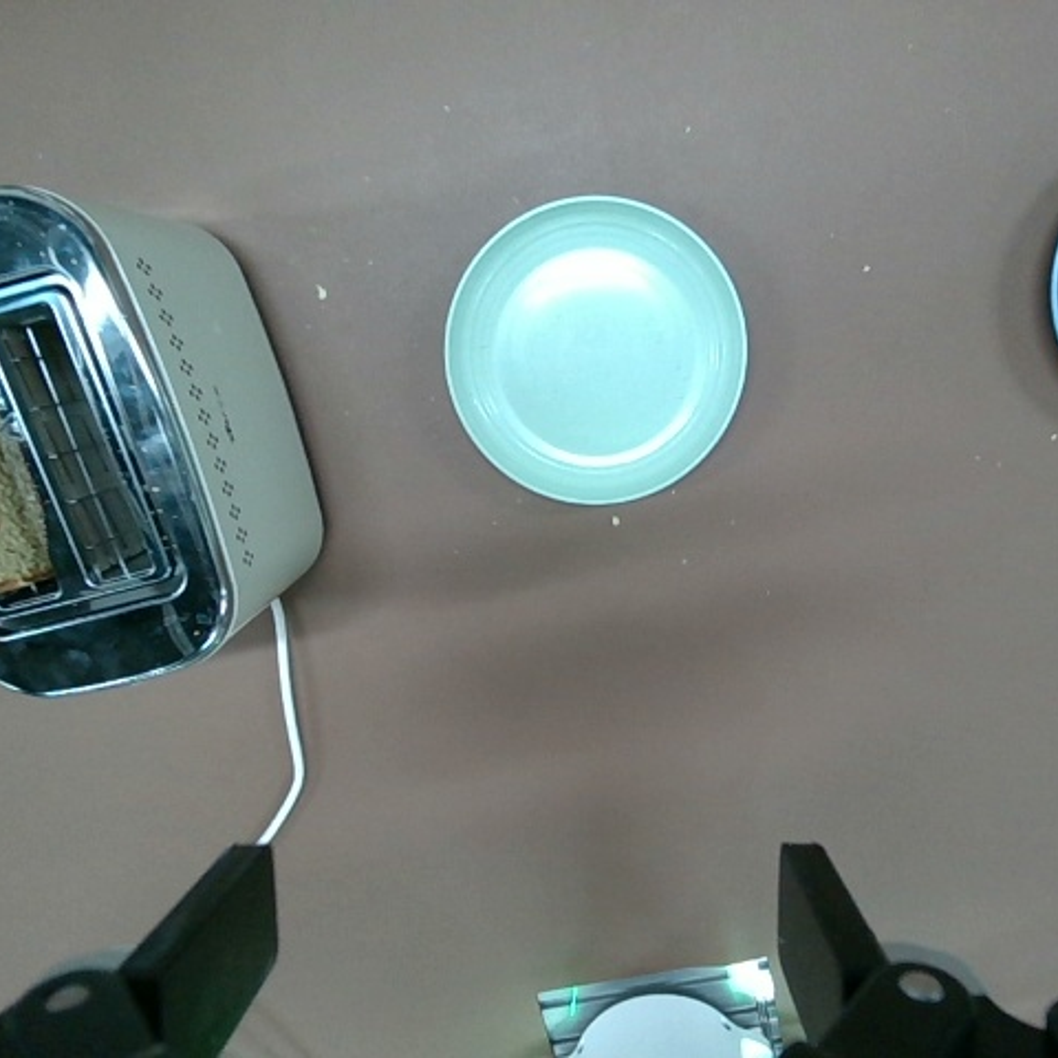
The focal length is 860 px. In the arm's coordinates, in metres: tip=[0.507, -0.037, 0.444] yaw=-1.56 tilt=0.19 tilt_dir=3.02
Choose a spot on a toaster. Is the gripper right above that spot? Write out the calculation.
Toaster: pixel (104, 329)
Spot straight below the gripper: (585, 451)
Error right in the picture ≈ -0.224 m
Error up in the picture ≈ 0.094 m
Picture right, in the arm's axes = (cos(yaw), sin(yaw)) = (cos(-1.56), sin(-1.56)) = (0.011, -1.000)
Picture up, in the arm's axes = (-sin(yaw), cos(yaw)) = (1.000, 0.011)
Move = error right × picture right + error up × picture up = -0.224 × (0.011, -1.000) + 0.094 × (1.000, 0.011) = (0.092, 0.225) m
New position = tip + move = (0.507, -0.037) + (0.092, 0.225) = (0.599, 0.188) m
Distance to move = √(0.092² + 0.225²) = 0.243 m
Lined up (within 0.02 m)? 0.243 ≥ 0.02, so no
